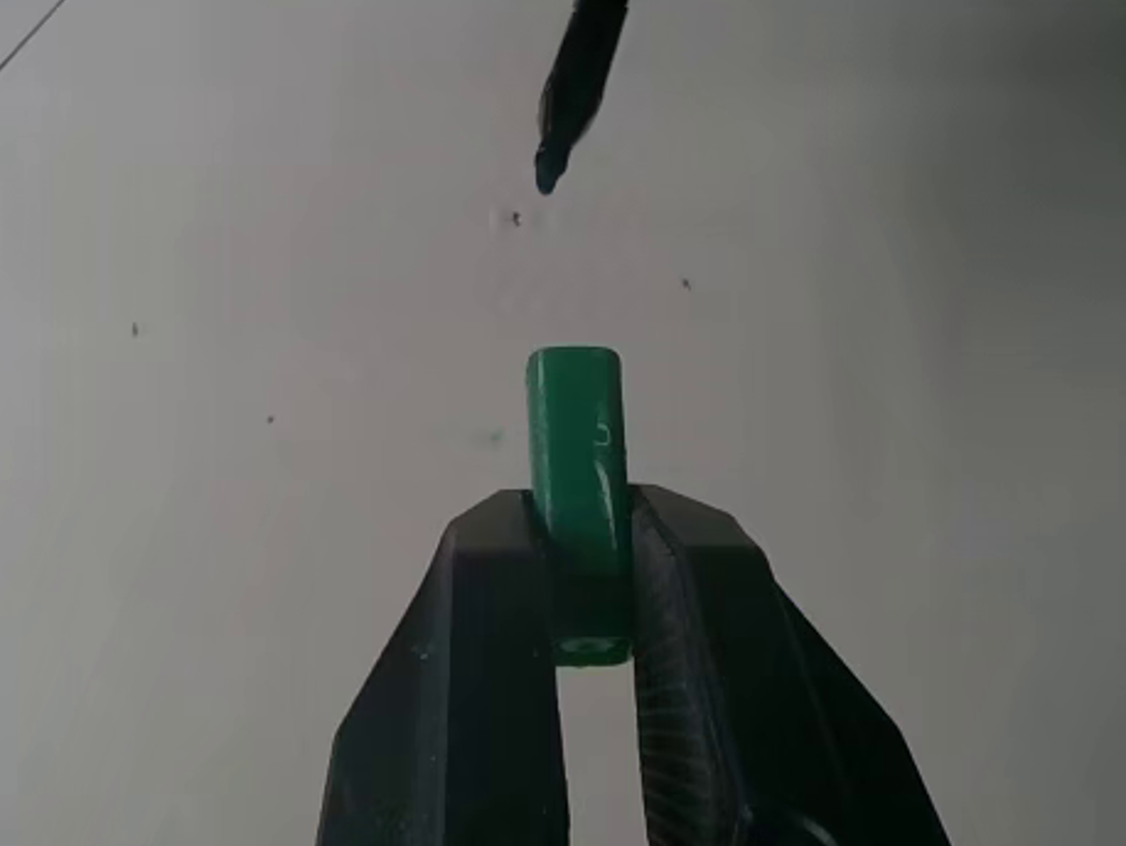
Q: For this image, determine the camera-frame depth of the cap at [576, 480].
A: 9.7 cm
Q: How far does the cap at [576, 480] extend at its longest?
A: 3.3 cm
